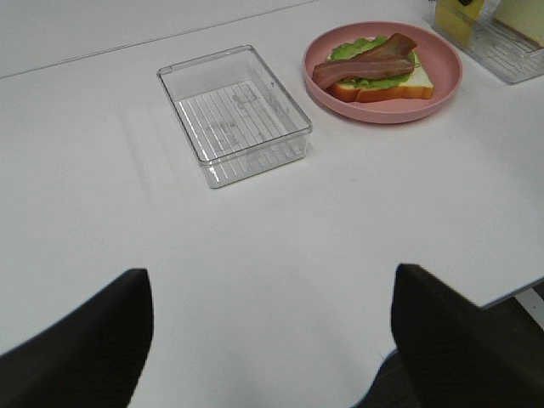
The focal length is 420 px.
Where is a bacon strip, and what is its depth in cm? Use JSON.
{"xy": [327, 72], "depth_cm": 55.5}
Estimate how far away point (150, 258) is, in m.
0.417
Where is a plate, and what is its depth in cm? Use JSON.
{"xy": [440, 61], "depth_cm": 58.5}
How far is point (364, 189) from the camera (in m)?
0.466
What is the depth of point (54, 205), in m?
0.466
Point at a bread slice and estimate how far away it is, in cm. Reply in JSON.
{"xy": [418, 87], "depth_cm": 54.3}
